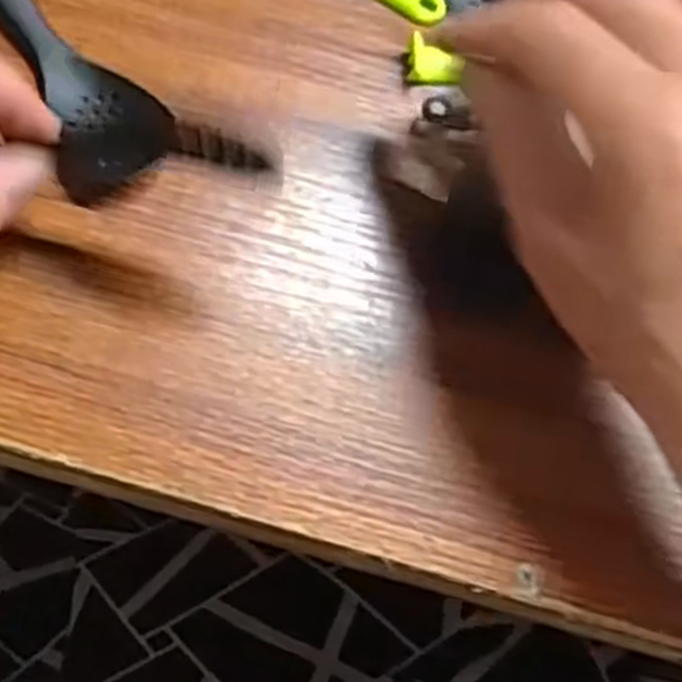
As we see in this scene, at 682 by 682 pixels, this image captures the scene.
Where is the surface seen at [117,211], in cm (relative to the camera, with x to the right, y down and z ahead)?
(-8.1, -4.7, 36.5)

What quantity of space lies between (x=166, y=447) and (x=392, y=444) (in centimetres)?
7.7

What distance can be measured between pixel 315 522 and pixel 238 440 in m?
0.037

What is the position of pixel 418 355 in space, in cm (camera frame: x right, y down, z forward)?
(2.5, 0.5, 37.7)

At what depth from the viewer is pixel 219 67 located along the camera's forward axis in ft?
1.263

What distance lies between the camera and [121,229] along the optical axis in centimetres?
36.4

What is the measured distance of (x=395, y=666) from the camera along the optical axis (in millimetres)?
579

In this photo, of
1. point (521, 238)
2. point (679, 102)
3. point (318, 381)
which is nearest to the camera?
point (679, 102)

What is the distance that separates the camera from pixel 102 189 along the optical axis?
366 mm

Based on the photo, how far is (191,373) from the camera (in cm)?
35.6

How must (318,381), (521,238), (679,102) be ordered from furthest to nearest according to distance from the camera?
(318,381), (521,238), (679,102)

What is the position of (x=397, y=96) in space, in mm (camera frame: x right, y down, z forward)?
(20, -93, 398)

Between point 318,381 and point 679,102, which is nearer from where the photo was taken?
point 679,102

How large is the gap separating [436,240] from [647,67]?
109 mm

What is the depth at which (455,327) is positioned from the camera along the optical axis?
383 mm

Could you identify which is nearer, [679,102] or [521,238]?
[679,102]

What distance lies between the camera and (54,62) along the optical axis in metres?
0.367

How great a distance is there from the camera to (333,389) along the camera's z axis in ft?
1.198

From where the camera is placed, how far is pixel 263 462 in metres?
0.354

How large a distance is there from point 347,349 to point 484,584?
8.9 cm

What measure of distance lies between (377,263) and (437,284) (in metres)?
0.023

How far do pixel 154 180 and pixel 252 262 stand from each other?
4.7 cm
